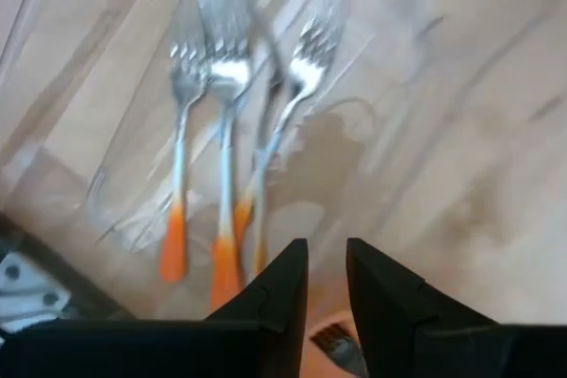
> Tell me whether the jaws would still fall short of the silver fork @ 313,58 once pushed 11 inches along their axis. (yes/no)
No
